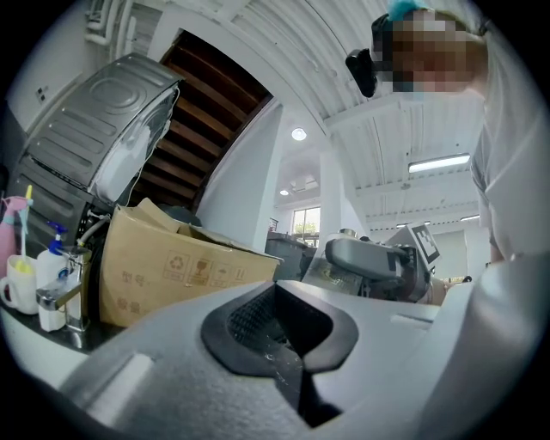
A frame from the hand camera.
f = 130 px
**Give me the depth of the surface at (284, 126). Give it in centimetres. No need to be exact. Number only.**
114

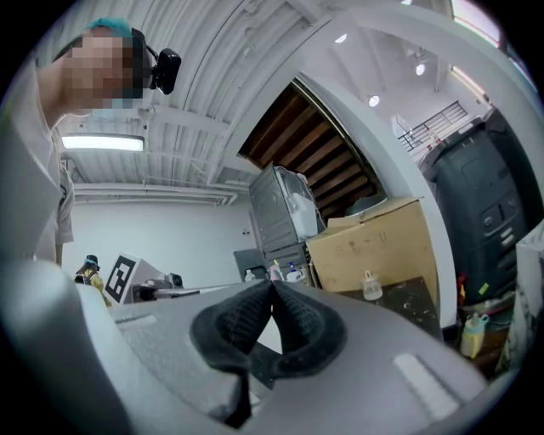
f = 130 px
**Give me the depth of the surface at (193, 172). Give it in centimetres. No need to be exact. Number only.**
217

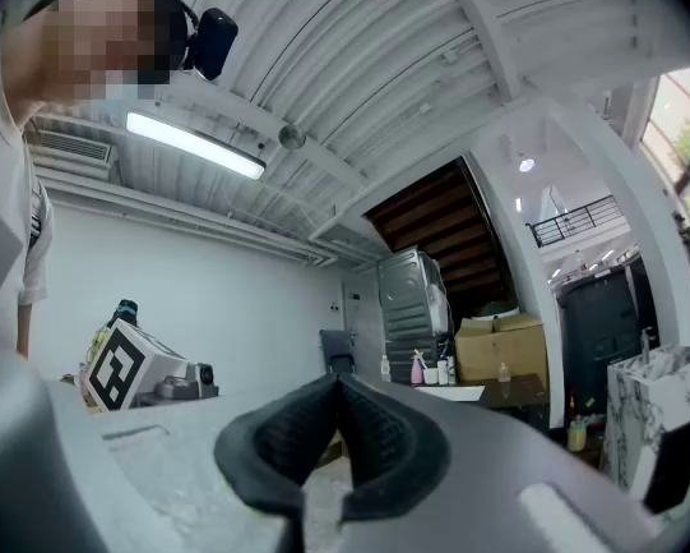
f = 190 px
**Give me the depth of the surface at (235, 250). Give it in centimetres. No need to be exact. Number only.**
247

